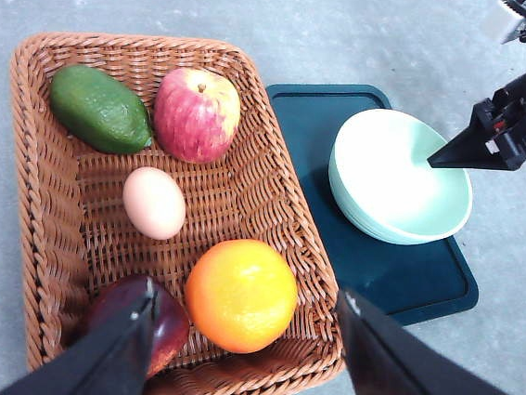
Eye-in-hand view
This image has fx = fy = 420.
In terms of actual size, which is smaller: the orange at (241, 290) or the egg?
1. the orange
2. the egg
2
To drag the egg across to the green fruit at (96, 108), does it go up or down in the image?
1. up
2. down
1
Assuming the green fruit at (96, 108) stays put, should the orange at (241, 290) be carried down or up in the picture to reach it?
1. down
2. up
2
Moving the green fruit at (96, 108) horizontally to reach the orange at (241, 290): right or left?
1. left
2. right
2
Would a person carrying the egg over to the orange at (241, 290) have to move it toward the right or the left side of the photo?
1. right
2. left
1
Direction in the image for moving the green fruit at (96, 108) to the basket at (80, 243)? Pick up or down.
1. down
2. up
1
